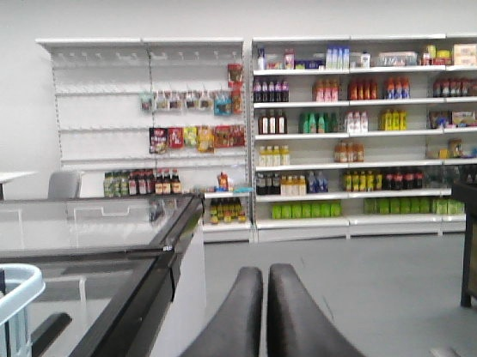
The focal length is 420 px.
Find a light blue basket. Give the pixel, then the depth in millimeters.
[18, 330], 411mm
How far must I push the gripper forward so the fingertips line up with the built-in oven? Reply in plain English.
This image doesn't seem to have a built-in oven in it.
